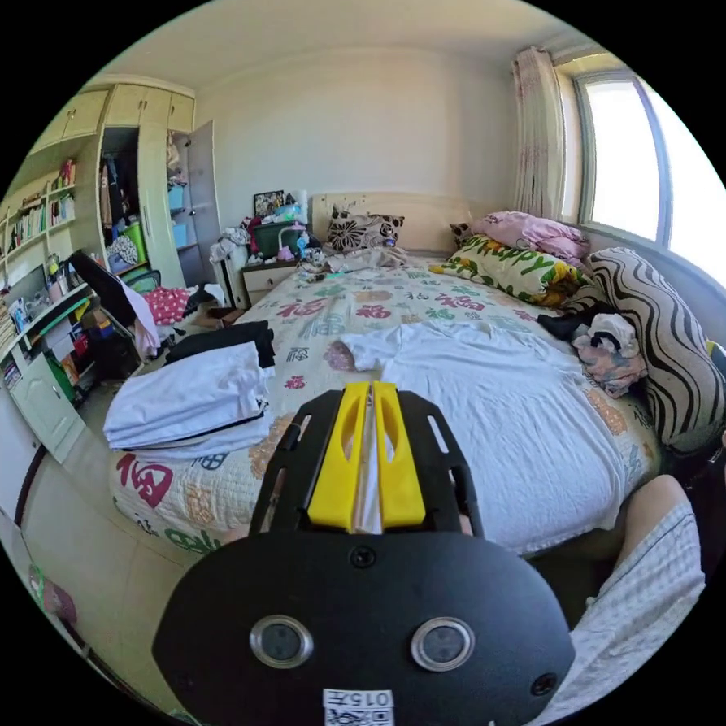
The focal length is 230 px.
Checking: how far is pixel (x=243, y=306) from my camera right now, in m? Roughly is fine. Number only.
1.95
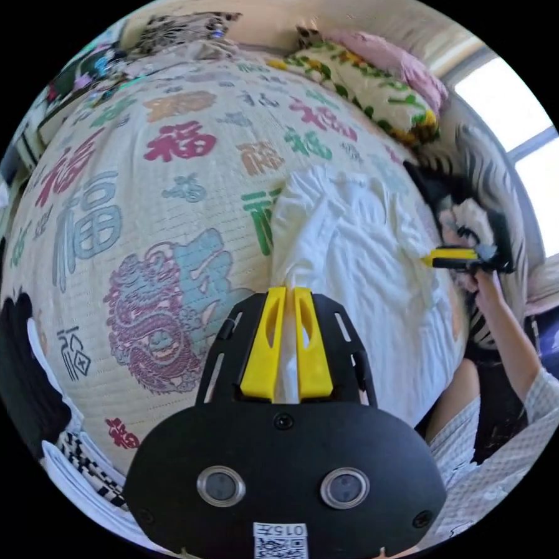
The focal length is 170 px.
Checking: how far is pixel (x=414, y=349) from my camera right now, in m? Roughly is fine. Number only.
0.27
